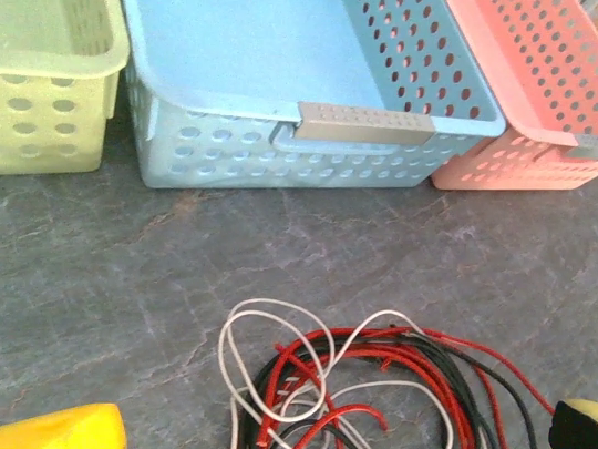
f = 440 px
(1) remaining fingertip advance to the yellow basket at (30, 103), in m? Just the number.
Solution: 0.104
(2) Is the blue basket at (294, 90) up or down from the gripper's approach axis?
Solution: up
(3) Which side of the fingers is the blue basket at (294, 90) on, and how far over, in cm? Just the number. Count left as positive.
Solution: 3.0
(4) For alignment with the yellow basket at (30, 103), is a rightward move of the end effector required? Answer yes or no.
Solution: no
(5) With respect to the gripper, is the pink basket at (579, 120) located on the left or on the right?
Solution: right
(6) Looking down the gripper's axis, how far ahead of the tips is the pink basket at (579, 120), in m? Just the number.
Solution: 0.375
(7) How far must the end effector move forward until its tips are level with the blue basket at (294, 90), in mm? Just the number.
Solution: 264
